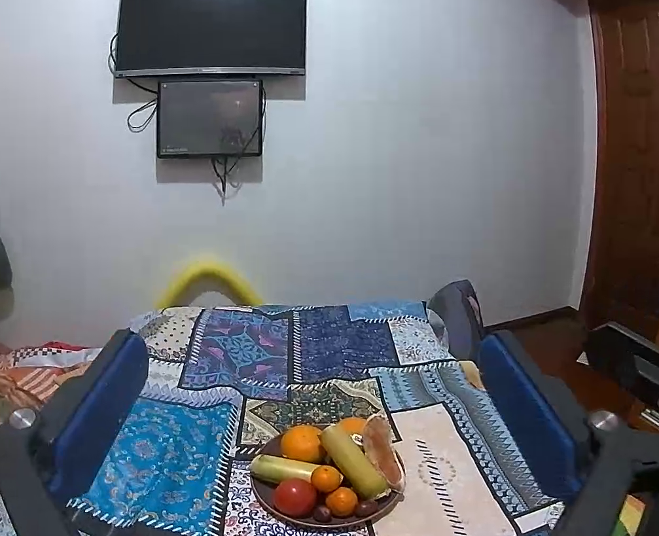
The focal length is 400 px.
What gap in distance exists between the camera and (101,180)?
52.56 inches

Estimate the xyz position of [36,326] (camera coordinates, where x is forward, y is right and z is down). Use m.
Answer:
(1.395, -1.257, 0.295)

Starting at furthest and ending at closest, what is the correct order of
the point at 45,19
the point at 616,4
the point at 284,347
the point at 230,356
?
the point at 616,4 → the point at 45,19 → the point at 284,347 → the point at 230,356

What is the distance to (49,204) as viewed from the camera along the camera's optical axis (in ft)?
4.230

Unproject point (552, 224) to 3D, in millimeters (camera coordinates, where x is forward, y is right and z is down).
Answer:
(2004, 1249, -209)

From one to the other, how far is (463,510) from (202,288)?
4.342 ft

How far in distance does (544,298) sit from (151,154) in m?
2.183

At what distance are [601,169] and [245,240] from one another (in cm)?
196.5

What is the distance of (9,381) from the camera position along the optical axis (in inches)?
29.55

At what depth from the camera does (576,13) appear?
1714mm

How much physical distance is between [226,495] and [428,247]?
1529 mm

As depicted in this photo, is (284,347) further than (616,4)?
No

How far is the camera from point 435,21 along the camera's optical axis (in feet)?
4.959

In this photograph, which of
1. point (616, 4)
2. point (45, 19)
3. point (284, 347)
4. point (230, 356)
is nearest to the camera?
point (230, 356)

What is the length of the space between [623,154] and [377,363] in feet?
6.334

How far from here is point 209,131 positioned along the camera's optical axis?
133.3 cm

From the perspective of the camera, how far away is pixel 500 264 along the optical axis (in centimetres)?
195.7

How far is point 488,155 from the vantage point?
5.774ft

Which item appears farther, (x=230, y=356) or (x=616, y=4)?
(x=616, y=4)

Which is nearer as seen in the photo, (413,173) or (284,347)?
(284,347)

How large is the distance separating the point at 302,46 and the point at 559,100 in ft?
4.793

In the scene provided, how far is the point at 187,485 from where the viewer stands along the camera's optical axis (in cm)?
44.2

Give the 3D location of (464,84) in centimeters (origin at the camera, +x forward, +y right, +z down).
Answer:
(163.0, 62.8, -82.3)
